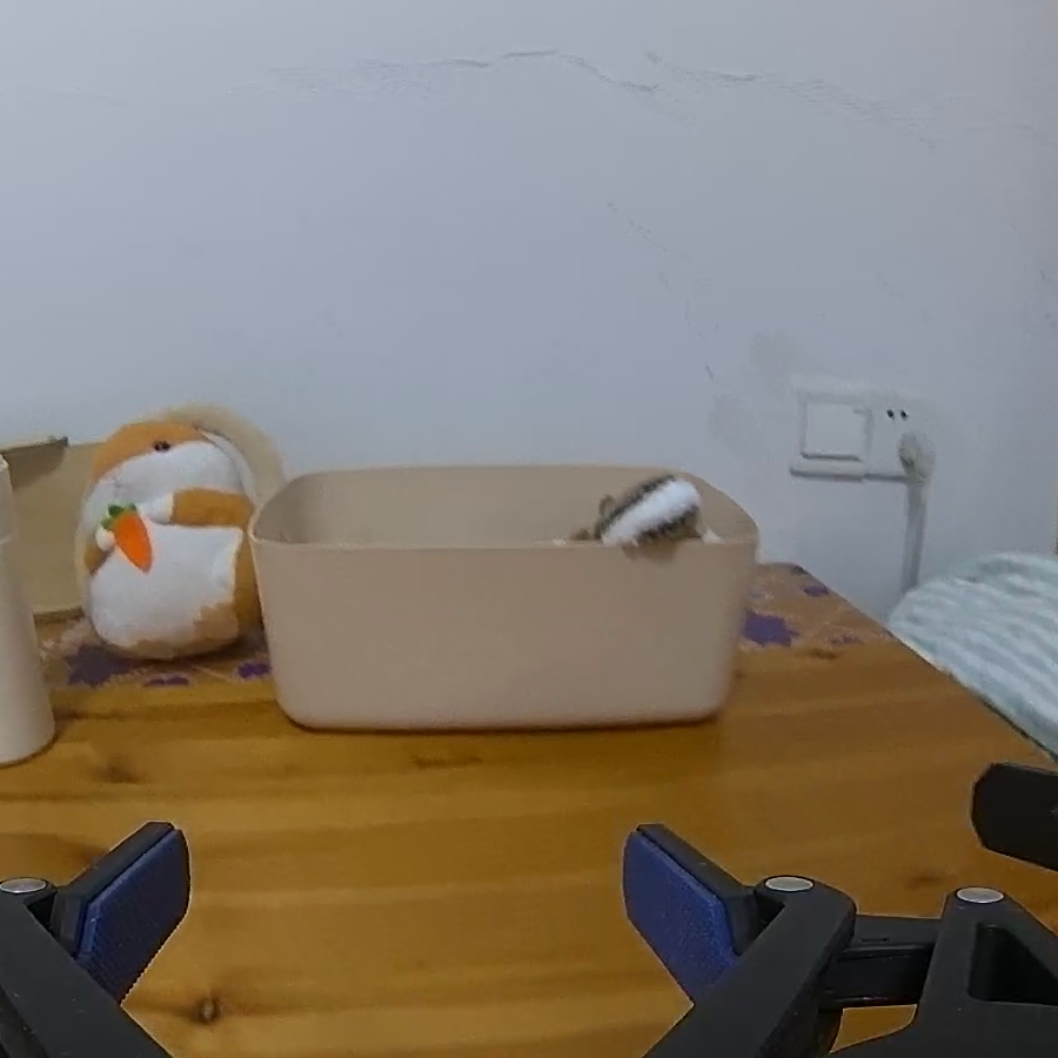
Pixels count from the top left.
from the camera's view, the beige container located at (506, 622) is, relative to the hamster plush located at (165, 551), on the right.
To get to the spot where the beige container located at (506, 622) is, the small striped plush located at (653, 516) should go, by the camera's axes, 73mm to the left, 54mm down and 36mm forward.
